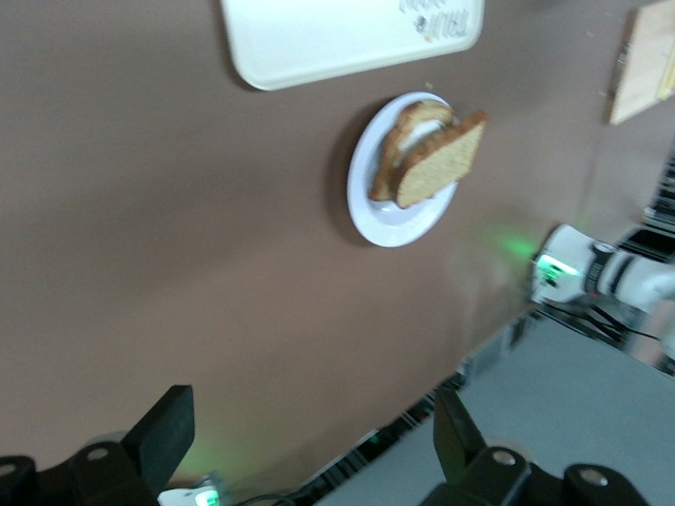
1. Which way should the end effector shift to line up with the slice at (441, 160), left or right?
[1] left [2] right
2
2. Up or down from the gripper's aim in the wrist cam: how far to the slice at (441, 160)?
[1] up: 156 mm [2] down: 156 mm
1
3. Please report the distance between the lens and the slice at (441, 160).
[1] 144 mm [2] 535 mm [3] 223 mm [4] 345 mm
2
